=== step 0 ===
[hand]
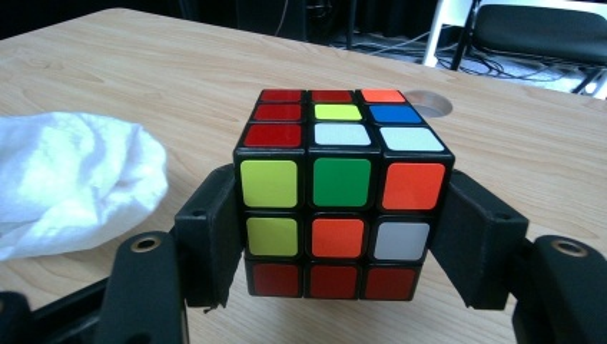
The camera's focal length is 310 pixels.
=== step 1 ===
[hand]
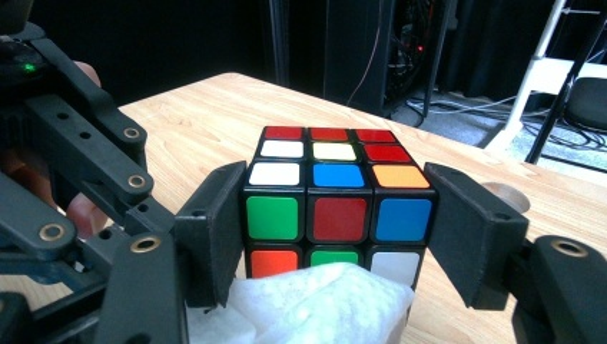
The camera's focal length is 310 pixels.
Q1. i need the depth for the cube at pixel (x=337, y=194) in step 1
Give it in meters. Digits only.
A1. 0.077

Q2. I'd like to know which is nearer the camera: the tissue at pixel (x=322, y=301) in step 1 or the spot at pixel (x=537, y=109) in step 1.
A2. tissue at pixel (x=322, y=301) in step 1

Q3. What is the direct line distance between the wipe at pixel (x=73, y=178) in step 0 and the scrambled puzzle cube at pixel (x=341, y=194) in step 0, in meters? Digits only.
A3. 0.113

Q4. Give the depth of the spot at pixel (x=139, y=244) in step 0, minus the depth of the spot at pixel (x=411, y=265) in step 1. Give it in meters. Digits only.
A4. -0.024

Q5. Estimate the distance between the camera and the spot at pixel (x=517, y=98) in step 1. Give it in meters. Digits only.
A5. 1.482

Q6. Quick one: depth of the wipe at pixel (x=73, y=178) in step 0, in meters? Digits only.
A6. 0.126

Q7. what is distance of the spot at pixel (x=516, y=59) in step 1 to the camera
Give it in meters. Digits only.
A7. 1.677

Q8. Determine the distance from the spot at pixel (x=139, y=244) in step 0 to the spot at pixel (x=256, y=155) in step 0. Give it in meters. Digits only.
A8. 0.032

